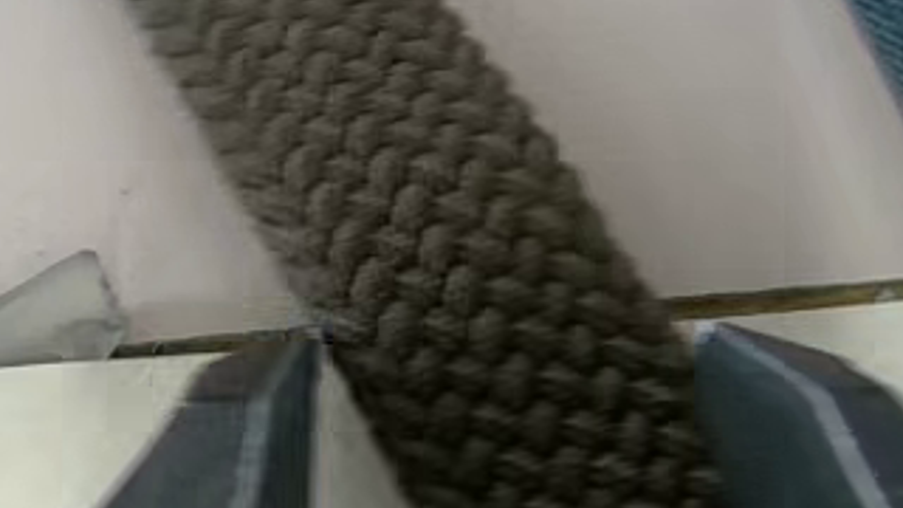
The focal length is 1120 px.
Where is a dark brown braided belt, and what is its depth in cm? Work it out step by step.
Pixel: (514, 365)
Edge pixels: (326, 326), (577, 178)
Size in the image = √((577 - 326)² + (326 - 178)²) = 291 px
True size ≈ 2.7 cm
Depth = focal length · true size / size in the image = 1120 · 2.7 / 291 = 10.4 cm
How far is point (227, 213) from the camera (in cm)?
11.3
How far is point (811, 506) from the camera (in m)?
0.074
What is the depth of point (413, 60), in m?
0.108
